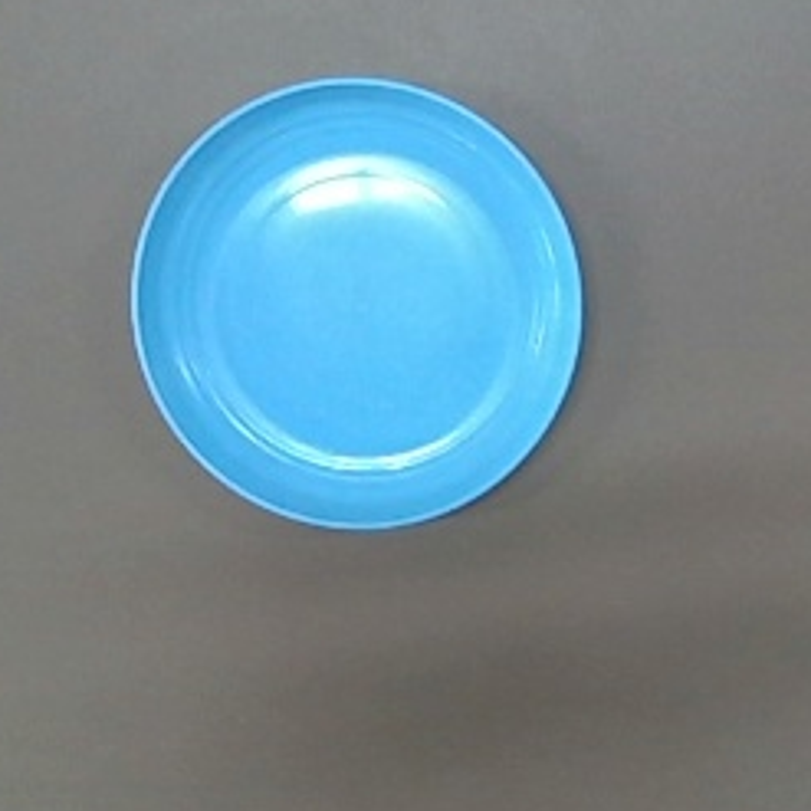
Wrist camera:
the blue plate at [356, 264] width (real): 19.5cm.
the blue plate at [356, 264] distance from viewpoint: 57.1cm.
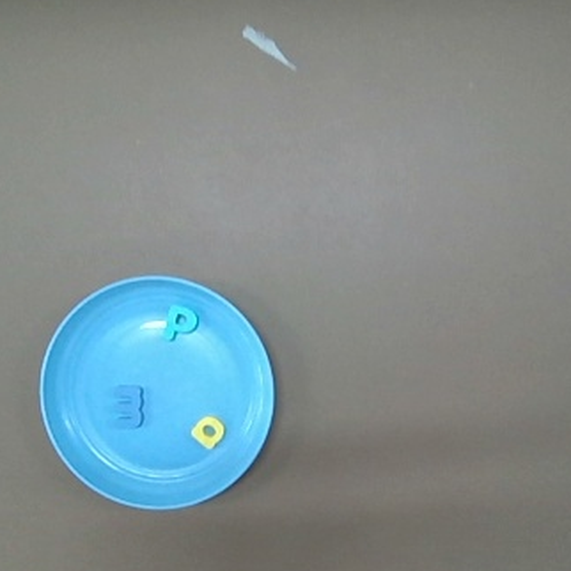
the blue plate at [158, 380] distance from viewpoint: 59.4cm.
